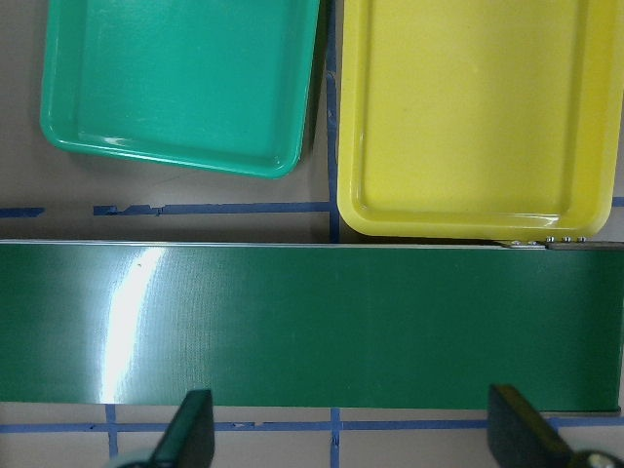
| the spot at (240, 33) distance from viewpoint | 44.6cm |
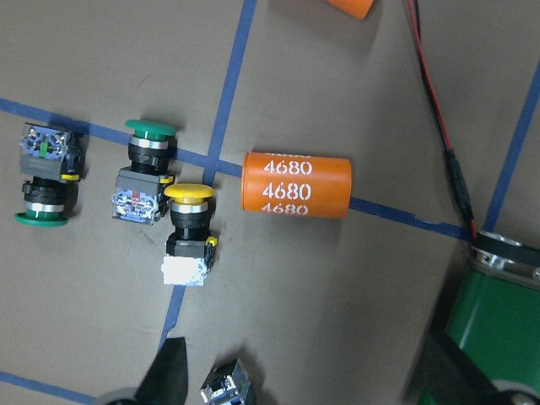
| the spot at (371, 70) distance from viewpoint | 31.5cm |
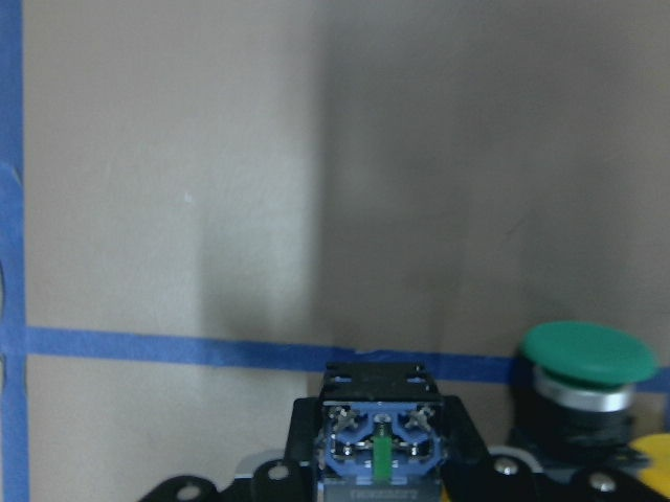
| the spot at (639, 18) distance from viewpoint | 16.0cm |
